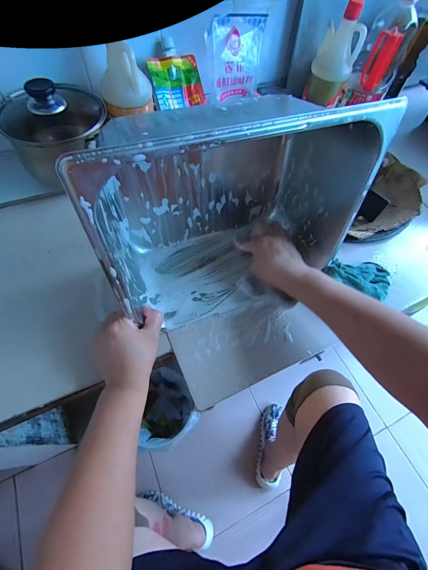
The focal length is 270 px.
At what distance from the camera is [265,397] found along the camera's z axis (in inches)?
38.47

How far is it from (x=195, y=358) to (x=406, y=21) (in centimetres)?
73.6

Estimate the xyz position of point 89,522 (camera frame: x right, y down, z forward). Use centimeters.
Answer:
(-11.0, 21.0, 23.6)

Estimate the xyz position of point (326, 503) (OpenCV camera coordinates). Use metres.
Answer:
(0.189, 0.367, 0.448)

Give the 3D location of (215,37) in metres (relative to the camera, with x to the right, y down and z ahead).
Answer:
(0.002, -0.445, 0.479)

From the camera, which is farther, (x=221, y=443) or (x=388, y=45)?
(x=221, y=443)

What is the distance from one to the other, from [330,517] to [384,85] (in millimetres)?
864

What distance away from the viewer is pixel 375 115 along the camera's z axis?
253mm

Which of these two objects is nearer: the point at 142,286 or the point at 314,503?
the point at 142,286

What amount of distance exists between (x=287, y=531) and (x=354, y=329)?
355 mm

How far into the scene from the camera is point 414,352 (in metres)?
0.28

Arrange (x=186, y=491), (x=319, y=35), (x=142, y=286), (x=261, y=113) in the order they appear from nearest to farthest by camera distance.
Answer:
(x=261, y=113) < (x=142, y=286) < (x=319, y=35) < (x=186, y=491)

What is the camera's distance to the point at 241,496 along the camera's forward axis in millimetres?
860

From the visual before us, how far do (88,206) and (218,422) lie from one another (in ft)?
3.06

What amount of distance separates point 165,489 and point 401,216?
1.00 m

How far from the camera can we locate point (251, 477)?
871 millimetres

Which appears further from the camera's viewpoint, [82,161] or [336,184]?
[336,184]

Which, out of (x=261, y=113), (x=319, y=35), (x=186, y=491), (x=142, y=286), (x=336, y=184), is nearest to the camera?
(x=261, y=113)

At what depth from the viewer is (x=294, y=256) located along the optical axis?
401 mm

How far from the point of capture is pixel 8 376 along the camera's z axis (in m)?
0.37

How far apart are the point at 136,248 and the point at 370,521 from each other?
1.883 feet

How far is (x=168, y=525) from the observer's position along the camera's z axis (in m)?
0.60

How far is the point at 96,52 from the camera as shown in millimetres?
474
